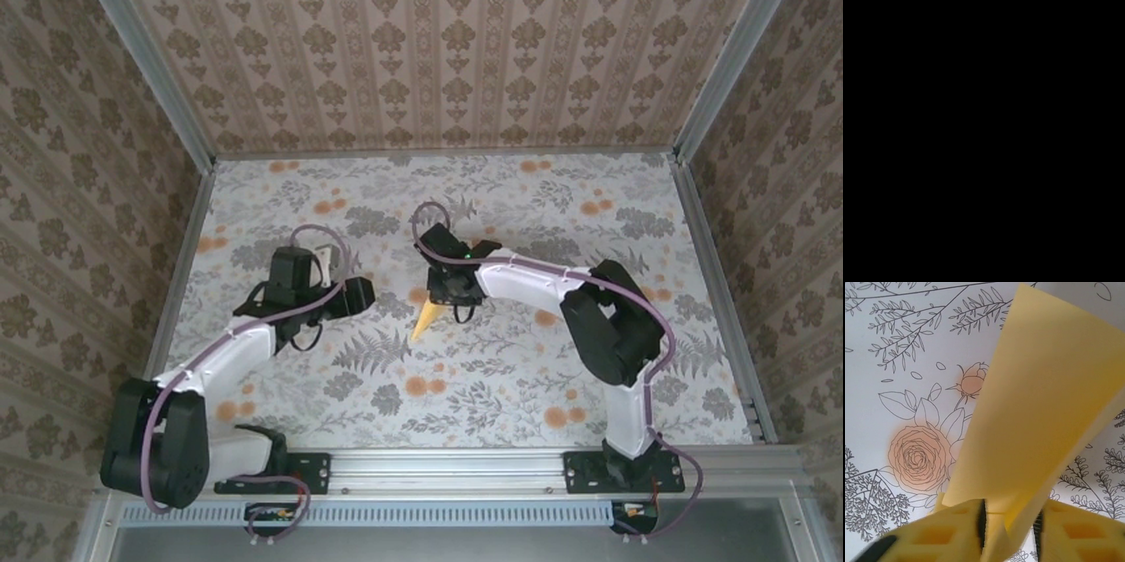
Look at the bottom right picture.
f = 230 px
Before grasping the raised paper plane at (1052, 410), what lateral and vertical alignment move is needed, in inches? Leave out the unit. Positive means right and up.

(0.8, 1.2)

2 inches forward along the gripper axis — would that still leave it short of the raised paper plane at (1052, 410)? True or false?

false

